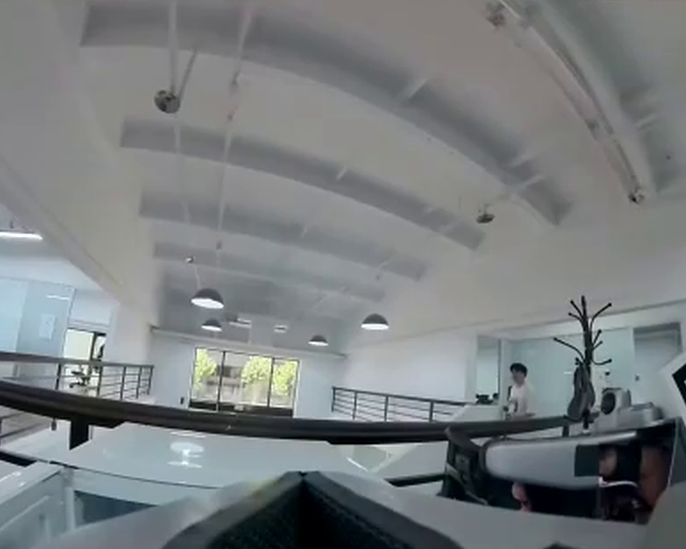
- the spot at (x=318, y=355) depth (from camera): 6003 millimeters.
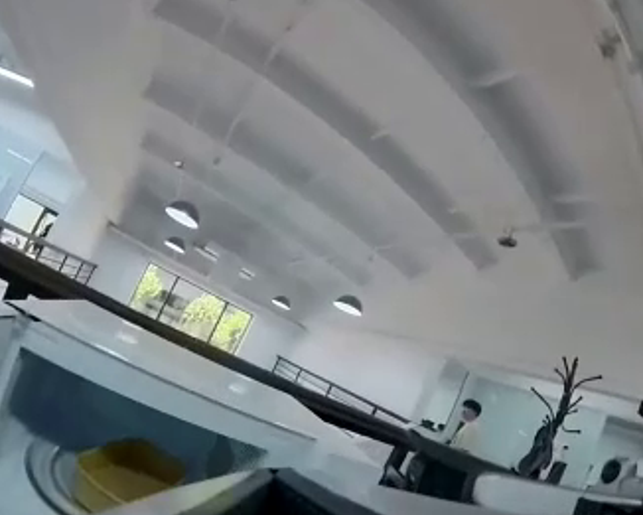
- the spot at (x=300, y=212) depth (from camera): 5392 millimeters.
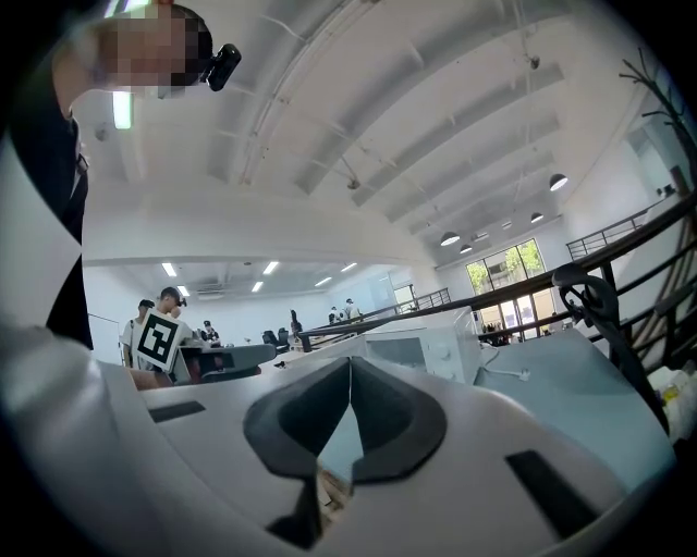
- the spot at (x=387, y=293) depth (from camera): 5479 millimeters.
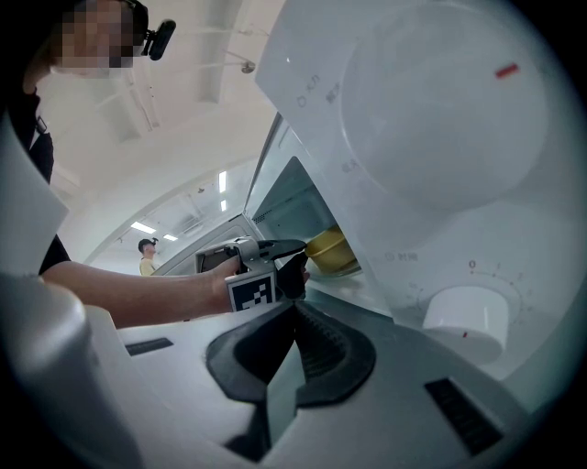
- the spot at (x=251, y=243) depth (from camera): 190 millimeters.
